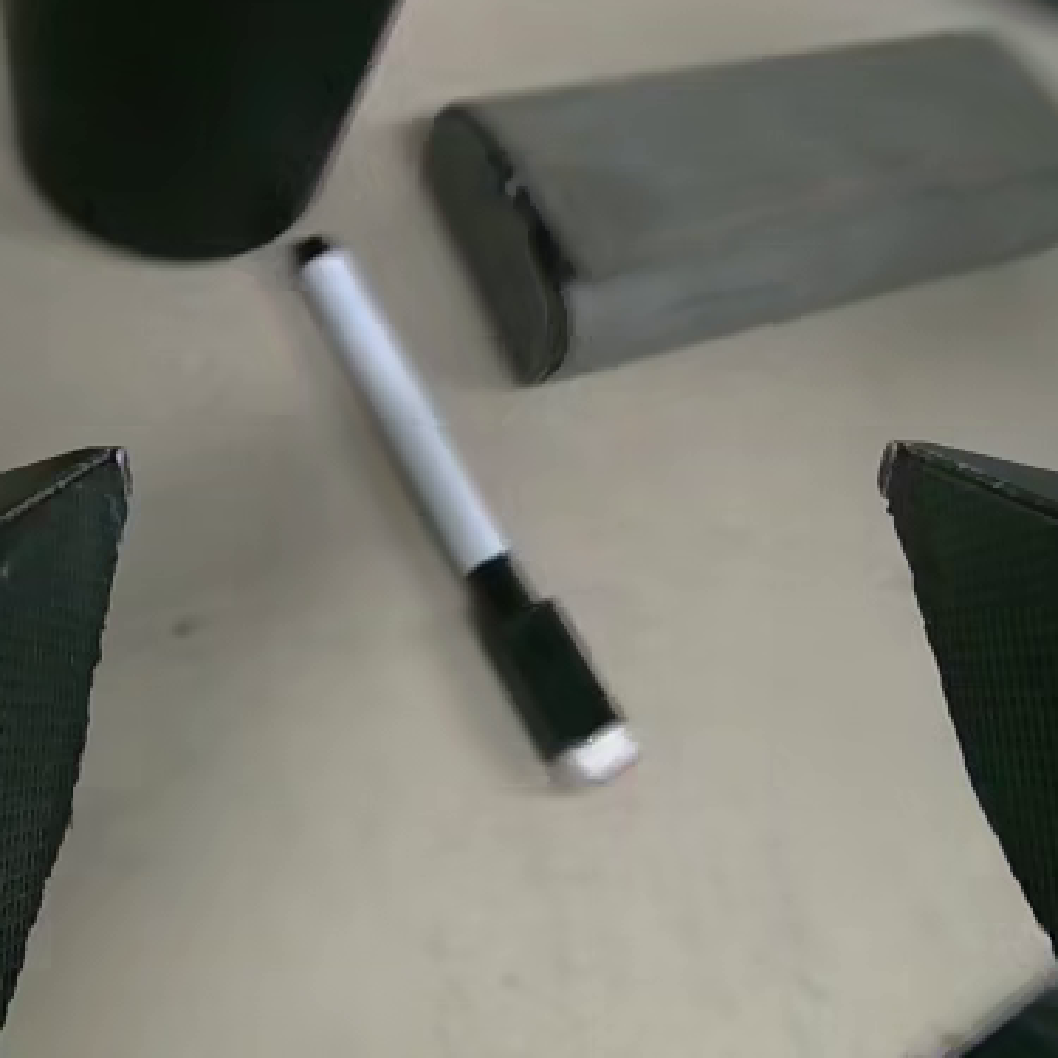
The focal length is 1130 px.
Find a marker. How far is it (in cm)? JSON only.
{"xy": [576, 732], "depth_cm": 17.7}
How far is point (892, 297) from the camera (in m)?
0.266
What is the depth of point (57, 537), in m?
0.085
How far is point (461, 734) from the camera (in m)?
0.188
